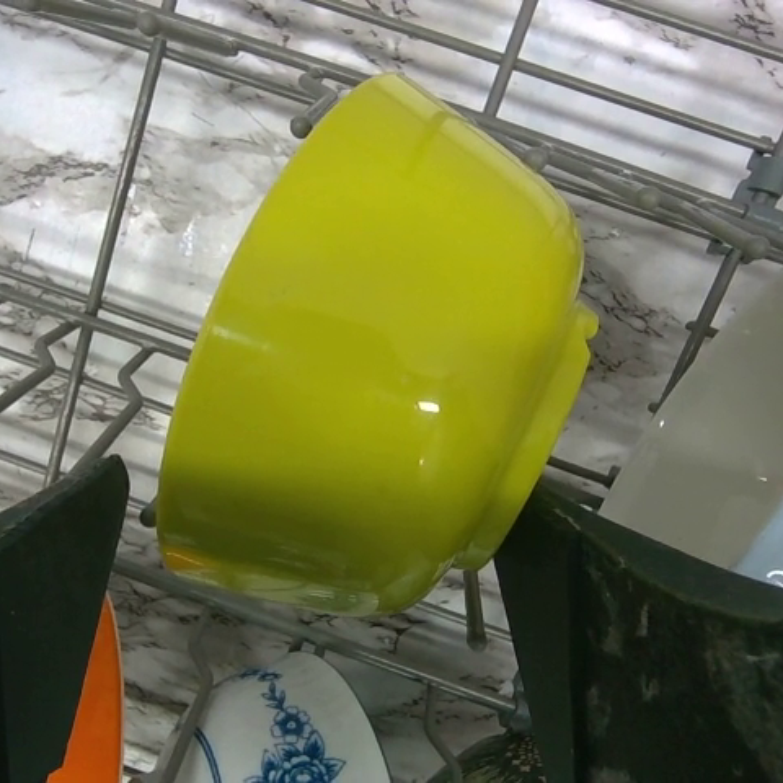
(1) Relative to the hand, does the yellow-green bowl at pixel (x=390, y=359) fall on the left or right?
Solution: Should be right.
(2) How far away from the viewer does the white bowl at pixel (x=287, y=721) sit in cm? Roughly is fine.
Solution: The white bowl at pixel (x=287, y=721) sits about 19 centimetres away.
